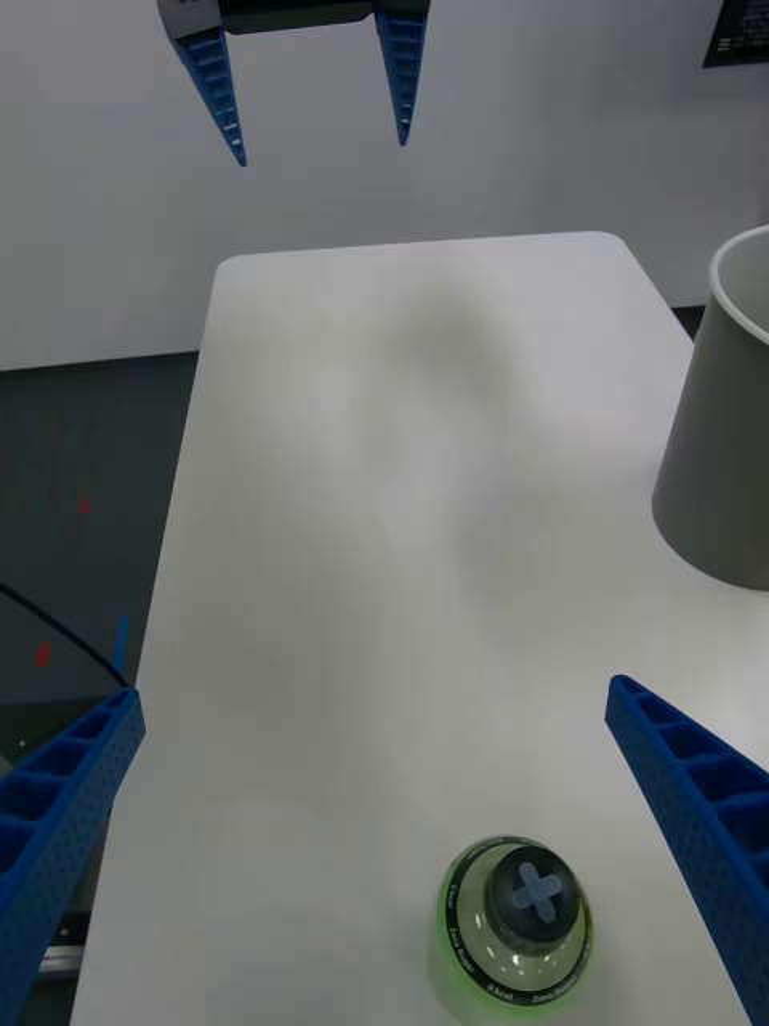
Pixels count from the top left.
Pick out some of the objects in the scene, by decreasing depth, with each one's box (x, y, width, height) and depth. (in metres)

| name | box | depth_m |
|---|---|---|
| gray trash bin | [652, 226, 117, 364] | 0.489 |
| green bottle | [431, 837, 162, 189] | 0.208 |

